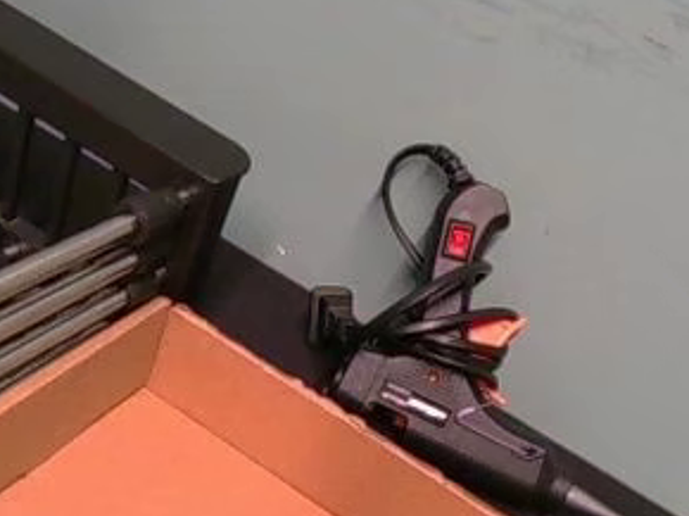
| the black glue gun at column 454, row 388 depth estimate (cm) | 35.8 |
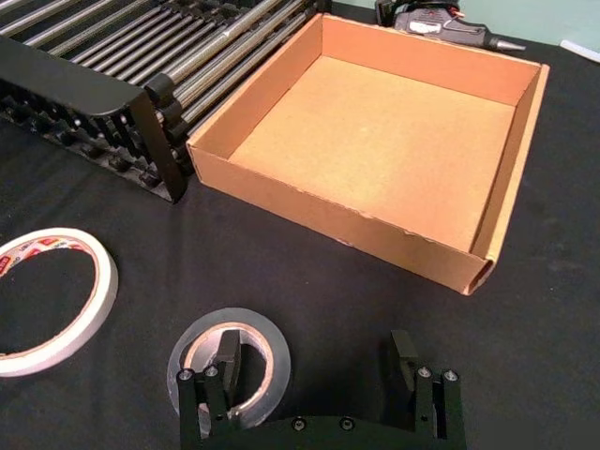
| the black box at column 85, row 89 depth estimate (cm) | 20.2 |
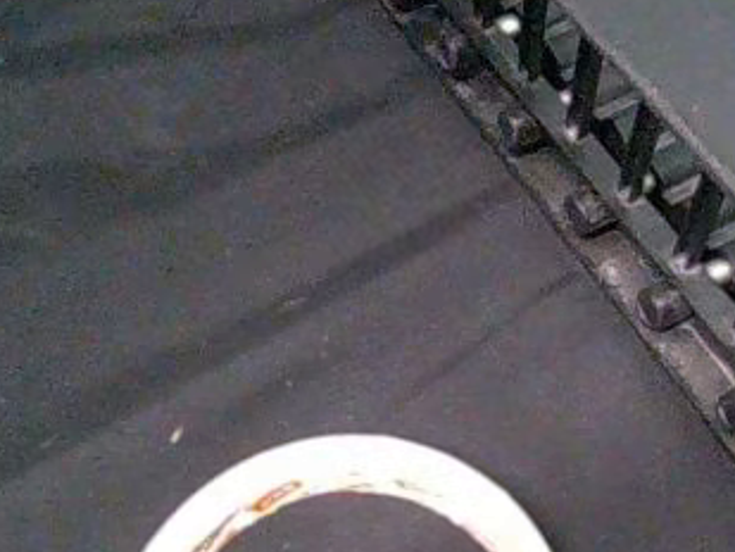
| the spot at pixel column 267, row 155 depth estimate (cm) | 26.9 |
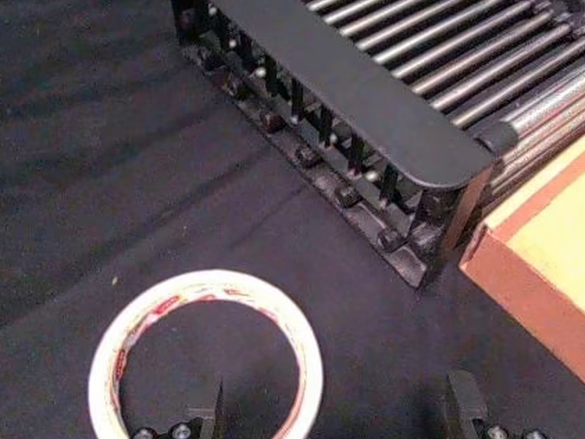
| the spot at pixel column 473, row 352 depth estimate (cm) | 23.4 |
